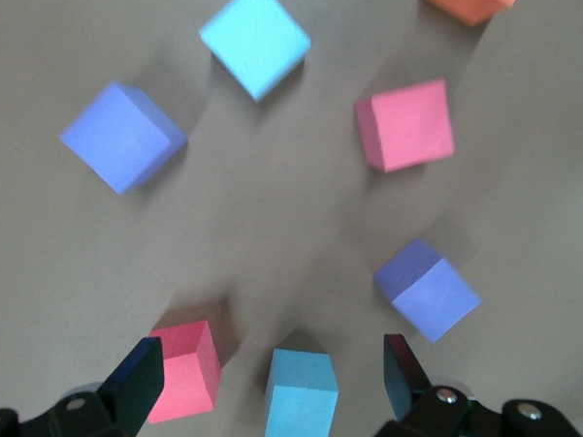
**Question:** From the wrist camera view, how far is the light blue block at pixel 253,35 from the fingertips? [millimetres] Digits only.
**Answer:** 216

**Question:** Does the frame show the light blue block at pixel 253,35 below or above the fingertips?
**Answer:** above

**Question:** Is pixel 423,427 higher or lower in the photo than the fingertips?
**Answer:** lower

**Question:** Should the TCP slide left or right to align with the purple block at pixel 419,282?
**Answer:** right

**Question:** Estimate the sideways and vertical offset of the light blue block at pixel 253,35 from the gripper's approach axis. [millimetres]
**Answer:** left 21 / up 171

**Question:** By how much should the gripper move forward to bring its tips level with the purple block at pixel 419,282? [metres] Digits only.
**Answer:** 0.162

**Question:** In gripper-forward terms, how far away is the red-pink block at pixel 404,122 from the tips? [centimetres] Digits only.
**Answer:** 14.5

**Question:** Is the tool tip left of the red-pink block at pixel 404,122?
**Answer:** yes

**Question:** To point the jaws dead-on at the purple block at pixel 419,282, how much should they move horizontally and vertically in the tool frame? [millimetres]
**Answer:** right 119 / down 26

